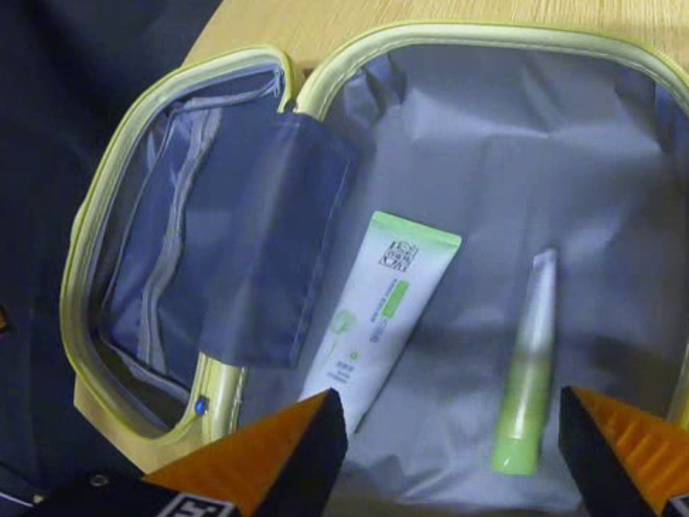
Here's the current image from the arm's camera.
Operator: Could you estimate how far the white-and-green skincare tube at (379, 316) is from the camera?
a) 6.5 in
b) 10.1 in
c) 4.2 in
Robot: b
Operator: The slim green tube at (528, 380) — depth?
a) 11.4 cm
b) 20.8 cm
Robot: b
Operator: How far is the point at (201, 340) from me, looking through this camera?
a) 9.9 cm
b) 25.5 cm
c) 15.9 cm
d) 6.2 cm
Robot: b
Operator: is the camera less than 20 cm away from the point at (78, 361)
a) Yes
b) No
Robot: b
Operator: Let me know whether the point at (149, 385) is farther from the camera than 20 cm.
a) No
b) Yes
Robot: b
